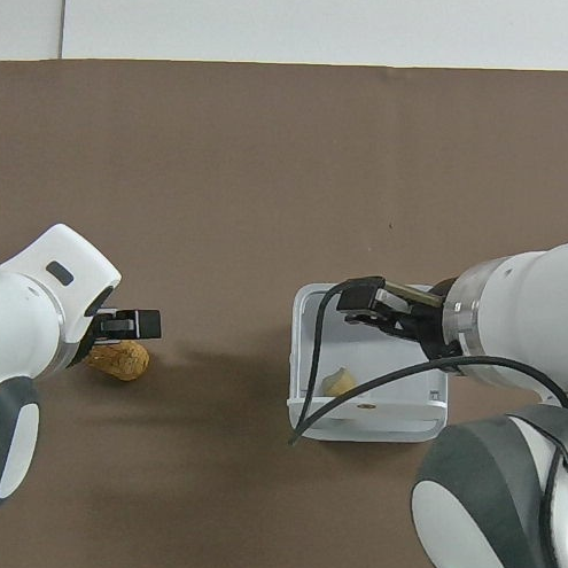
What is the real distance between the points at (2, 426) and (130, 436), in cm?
32.8
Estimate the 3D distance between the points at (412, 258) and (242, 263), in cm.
19.3
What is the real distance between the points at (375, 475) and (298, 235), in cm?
28.5
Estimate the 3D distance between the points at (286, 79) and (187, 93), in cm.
11.7
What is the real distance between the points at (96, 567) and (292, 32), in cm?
65.1
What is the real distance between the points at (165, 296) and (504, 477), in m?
0.606
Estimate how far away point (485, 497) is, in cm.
38.8
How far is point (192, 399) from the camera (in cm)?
87.2
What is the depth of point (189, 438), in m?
0.866
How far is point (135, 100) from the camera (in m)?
0.926
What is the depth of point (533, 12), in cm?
94.1
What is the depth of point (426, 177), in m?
0.916
